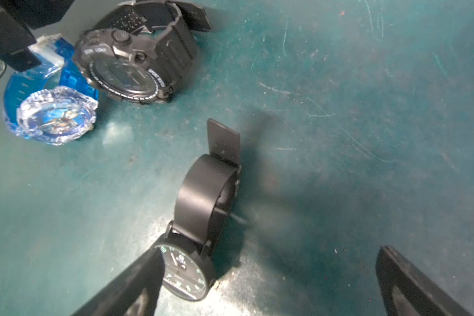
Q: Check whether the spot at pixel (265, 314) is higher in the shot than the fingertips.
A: No.
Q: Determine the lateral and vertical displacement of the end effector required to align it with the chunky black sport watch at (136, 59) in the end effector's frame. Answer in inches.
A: Move 3.0 in left and 2.7 in up.
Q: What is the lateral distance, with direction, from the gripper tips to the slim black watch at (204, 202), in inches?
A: Best guess: 1.3 in left.
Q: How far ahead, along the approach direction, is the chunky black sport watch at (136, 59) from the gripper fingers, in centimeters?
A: The chunky black sport watch at (136, 59): 6.7 cm.
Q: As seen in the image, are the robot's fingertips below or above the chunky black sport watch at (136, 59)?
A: In the image, the robot's fingertips are below the chunky black sport watch at (136, 59).
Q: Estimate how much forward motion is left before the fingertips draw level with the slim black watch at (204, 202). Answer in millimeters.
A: Close to 23 mm.
